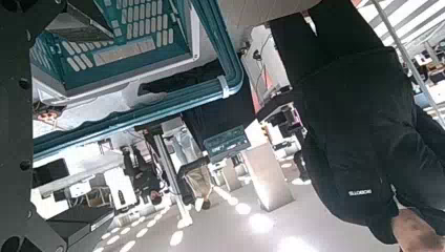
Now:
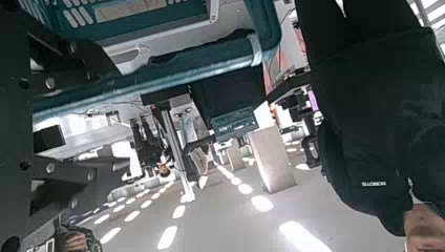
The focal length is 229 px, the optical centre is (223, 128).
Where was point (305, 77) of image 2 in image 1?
[289, 95]
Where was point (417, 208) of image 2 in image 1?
[402, 213]
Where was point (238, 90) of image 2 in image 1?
[228, 111]
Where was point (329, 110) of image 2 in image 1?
[312, 125]
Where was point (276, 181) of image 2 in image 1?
[273, 198]
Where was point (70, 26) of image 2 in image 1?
[73, 70]
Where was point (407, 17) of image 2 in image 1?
[371, 39]
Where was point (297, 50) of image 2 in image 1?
[281, 69]
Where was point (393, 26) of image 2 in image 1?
[360, 46]
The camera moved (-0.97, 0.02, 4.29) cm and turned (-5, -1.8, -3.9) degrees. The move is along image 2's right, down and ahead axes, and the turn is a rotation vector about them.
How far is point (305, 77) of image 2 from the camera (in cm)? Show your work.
Same point in image 1: (289, 95)
Lens distortion: small
Without the rotation = (289, 95) rotated by (5, 1.8, 3.9) degrees = (301, 79)
Disparity in x = 301 - 305 = -4 px, too small to triangulate
Depth ≈ 177.5 cm
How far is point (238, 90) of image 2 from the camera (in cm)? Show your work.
Same point in image 1: (228, 111)
Lens distortion: small
Without the rotation = (228, 111) rotated by (5, 1.8, 3.9) degrees = (237, 91)
Disparity in x = 237 - 238 = -1 px, too small to triangulate
Depth ≈ 243.4 cm
